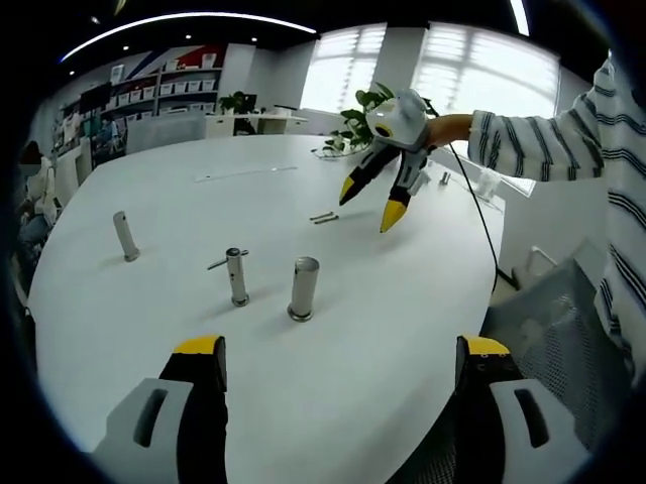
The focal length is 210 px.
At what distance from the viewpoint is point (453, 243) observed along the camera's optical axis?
0.42 metres

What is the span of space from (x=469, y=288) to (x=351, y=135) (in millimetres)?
679

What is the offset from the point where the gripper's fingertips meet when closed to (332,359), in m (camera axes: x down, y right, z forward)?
(0.042, -0.007, 0.057)

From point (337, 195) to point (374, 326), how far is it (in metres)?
0.33

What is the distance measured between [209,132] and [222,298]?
280.9 cm

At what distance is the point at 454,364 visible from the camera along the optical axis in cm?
18.2

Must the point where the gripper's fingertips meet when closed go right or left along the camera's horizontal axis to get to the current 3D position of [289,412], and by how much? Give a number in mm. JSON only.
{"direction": "left", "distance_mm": 39}

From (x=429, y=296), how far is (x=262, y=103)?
5518 millimetres

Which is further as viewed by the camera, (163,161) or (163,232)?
(163,161)

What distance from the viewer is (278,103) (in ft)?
12.69

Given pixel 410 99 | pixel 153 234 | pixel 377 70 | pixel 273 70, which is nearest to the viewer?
pixel 410 99

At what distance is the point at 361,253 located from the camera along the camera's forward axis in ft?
1.02

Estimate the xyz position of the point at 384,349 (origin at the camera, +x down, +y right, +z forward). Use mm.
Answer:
(101, 47, 190)

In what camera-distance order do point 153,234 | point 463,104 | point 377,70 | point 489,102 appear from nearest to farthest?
point 153,234 → point 489,102 → point 463,104 → point 377,70

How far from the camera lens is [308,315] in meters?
0.20

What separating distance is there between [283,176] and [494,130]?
1.526ft

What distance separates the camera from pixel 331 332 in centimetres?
19.5

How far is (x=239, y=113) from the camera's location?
2.56 m

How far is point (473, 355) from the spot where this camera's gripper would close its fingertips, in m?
0.07

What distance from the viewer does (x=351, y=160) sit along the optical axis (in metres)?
0.81

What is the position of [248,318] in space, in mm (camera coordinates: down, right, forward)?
(69, -84, 186)

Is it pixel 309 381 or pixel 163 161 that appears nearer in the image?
pixel 309 381

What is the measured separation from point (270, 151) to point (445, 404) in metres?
0.82

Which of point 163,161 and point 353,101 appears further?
point 353,101

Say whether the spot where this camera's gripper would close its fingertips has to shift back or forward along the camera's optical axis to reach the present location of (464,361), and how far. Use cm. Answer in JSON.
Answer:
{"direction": "back", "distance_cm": 3.7}

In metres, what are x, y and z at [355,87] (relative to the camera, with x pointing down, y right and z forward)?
(-2.405, 0.292, 2.565)

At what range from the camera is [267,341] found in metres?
0.17
